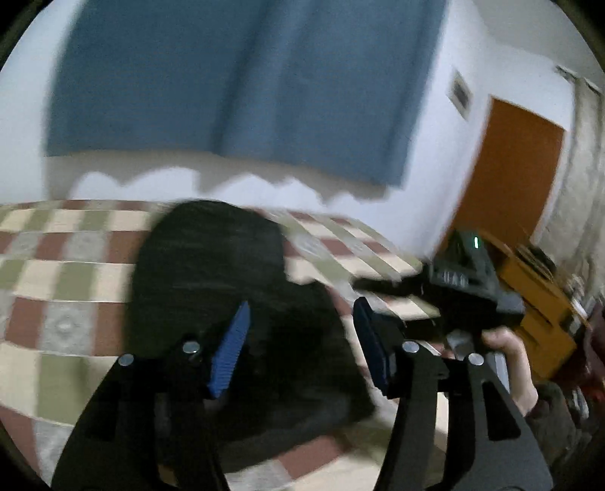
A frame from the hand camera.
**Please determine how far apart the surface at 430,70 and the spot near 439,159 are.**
80.1 cm

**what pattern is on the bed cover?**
multicolored checks / patchwork squares

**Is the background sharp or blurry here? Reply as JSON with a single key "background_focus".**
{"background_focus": "blurry"}

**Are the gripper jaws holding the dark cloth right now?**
No, they're open and empty.

